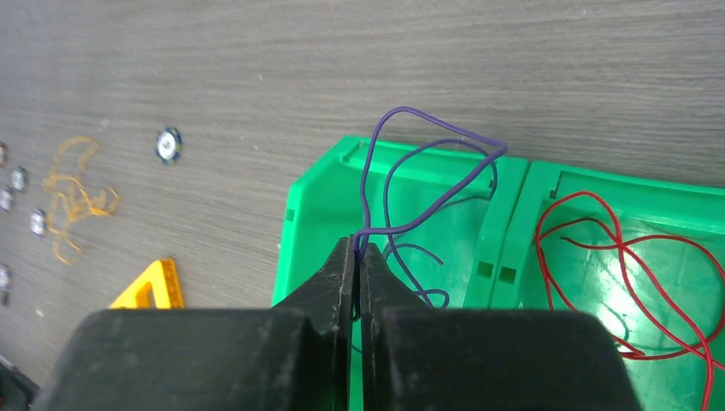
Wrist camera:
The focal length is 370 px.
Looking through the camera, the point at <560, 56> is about 22 cm away.
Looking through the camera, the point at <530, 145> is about 23 cm away.
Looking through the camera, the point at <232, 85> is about 35 cm away.
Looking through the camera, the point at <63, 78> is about 50 cm away.
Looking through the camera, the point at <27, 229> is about 54 cm away.
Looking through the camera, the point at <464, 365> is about 3 cm away.
